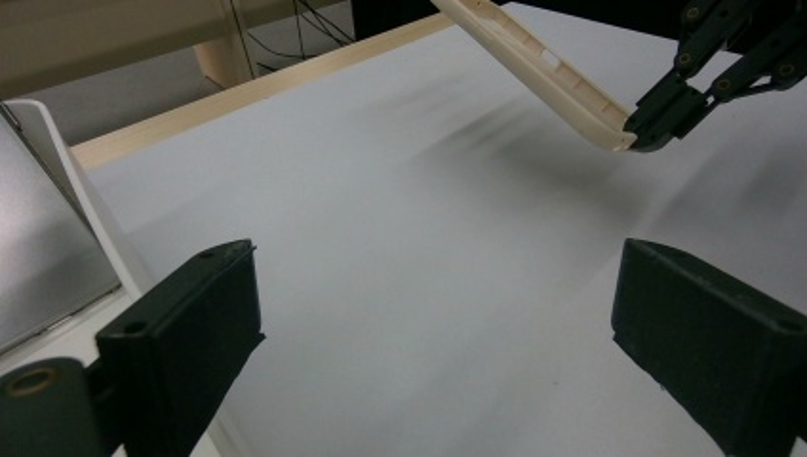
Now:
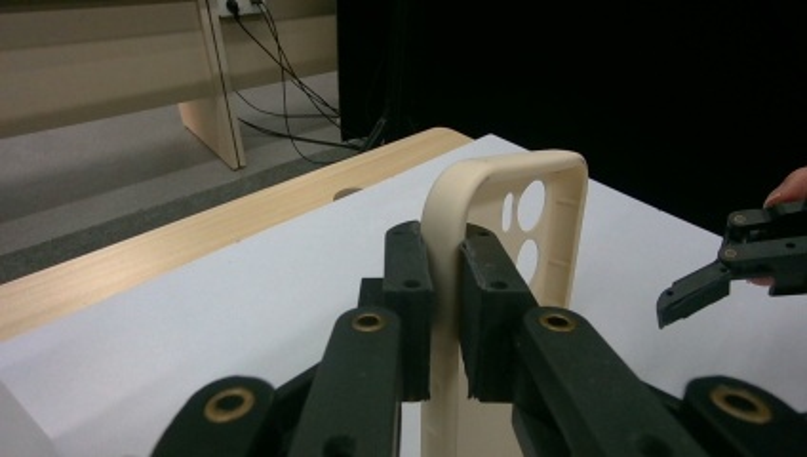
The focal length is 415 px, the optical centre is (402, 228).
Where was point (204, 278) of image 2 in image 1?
[241, 124]
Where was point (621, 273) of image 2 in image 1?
hidden
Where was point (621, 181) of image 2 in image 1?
hidden
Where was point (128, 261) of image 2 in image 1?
[169, 127]
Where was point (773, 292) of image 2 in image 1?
moved
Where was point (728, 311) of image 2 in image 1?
[769, 115]
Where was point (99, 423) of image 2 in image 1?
[164, 221]
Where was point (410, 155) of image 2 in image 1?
[430, 30]
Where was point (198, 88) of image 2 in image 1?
[214, 27]
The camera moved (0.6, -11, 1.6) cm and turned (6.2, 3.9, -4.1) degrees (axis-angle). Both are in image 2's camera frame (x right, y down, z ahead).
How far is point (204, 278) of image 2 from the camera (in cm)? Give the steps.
Same point in image 1: (241, 124)
Lens distortion: small
With the camera's turn undone = (241, 124) rotated by (-6.2, -3.9, 4.1) degrees = (218, 156)
Disparity in y = 156 - 278 = -122 px
Pixels from centre = 156 - 228 = -72 px
Depth = (focal length · move down - pixels from centre · move ahead) / disparity = (415 · (-11) - (-72) · 1.6) / (-122) = (-4565 - (-115.2)) / (-122) = -4449.8 / (-122) = 36.5 cm
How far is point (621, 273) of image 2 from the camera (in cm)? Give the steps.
Same point in image 1: hidden, so can't triangulate
Depth ≈ 39.6 cm
